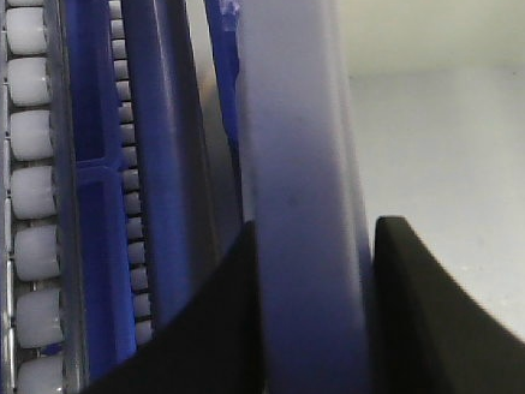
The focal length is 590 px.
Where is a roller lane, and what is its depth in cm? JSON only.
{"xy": [28, 79], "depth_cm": 37.4}
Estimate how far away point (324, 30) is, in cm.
10.0
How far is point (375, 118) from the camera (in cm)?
32.7
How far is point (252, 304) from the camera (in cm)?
9.0
